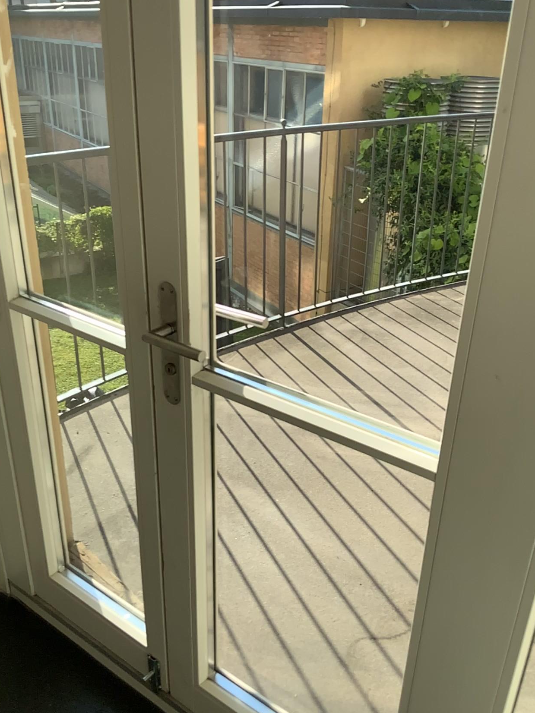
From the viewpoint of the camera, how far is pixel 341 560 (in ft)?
6.94

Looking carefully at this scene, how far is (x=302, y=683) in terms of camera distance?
1721 millimetres

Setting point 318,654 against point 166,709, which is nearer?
point 166,709

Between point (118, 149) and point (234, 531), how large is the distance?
1.42 meters

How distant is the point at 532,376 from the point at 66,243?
139cm

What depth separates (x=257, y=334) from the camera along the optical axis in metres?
2.86

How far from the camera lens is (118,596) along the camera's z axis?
1.99 metres

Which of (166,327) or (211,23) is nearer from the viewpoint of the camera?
(166,327)

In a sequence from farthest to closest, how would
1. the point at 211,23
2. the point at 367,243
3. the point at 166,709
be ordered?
the point at 367,243 > the point at 211,23 > the point at 166,709

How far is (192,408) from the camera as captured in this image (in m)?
1.26

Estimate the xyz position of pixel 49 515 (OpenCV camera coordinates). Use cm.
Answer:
(-56, 41, 176)

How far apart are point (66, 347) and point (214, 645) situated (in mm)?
933

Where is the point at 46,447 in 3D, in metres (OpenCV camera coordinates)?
(-0.56, 0.23, 1.72)

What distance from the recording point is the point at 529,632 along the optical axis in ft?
3.29

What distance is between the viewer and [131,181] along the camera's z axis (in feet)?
3.69

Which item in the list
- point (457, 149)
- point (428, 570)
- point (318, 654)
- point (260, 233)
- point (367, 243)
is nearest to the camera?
point (428, 570)

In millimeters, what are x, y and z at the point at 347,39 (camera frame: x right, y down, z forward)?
(320, -1265, 2771)

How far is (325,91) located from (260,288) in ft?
2.68

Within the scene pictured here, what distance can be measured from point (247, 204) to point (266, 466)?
0.97 metres

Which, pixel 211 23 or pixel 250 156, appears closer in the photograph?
pixel 211 23

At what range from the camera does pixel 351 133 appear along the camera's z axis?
3.00m

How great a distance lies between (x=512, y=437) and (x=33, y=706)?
141 centimetres

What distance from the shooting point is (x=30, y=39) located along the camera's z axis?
163 cm
